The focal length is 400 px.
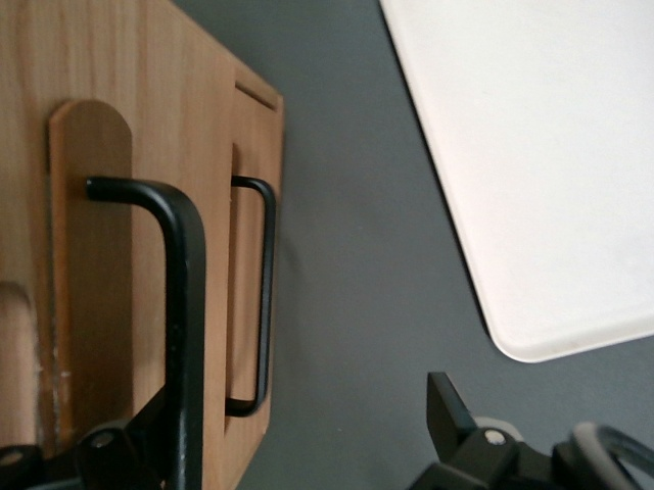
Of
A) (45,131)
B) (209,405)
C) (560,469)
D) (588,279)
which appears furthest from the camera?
(588,279)

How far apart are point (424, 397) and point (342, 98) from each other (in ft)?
0.998

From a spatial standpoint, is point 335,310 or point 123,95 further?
point 335,310

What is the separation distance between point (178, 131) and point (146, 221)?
0.049 meters

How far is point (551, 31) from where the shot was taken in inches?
12.94

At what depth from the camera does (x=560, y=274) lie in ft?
1.167

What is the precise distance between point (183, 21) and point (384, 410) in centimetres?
37.6

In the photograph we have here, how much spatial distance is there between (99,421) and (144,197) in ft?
0.259

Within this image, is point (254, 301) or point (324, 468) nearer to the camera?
point (254, 301)

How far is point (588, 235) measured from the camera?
347 mm

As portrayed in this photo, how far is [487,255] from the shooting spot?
0.363 metres

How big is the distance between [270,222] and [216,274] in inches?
2.11

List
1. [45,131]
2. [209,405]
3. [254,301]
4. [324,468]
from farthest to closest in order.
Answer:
[324,468] > [254,301] > [209,405] > [45,131]

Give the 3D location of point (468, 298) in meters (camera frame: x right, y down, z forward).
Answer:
(0.130, 0.051, 0.374)

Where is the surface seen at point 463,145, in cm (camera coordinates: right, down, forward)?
(11.8, -9.0, 35.3)

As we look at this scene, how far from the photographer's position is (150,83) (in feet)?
0.530

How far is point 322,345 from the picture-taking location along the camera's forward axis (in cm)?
40.6

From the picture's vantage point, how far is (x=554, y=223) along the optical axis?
35.0cm

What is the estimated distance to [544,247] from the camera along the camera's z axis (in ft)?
1.163

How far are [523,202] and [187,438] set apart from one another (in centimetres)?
33.2

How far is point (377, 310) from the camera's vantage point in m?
0.391

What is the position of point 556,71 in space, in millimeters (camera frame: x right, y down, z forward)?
(192, -148, 333)

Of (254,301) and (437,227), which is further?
(437,227)
